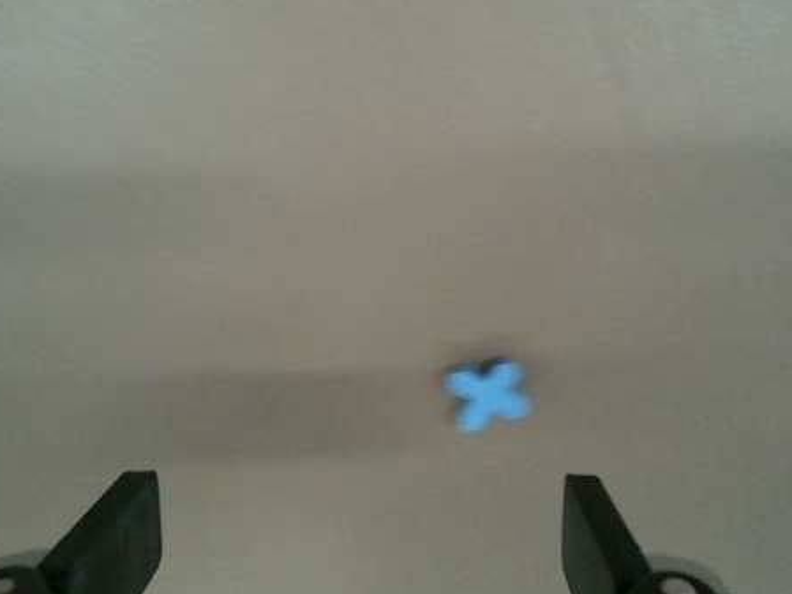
> Left or right: which way must the jaws travel to line up with the letter at [489, 397]?
For the letter at [489, 397], it's right.
> How far forward, along the gripper's axis, is the letter at [489, 397] from the tips of the jaws?
82 mm from the fingertips.
